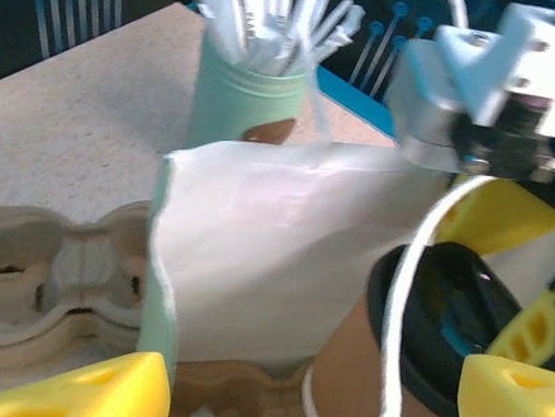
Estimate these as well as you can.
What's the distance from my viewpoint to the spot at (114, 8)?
625 mm.
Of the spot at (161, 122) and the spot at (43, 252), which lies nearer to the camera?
The spot at (43, 252).
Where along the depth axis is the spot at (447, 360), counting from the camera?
188 mm.
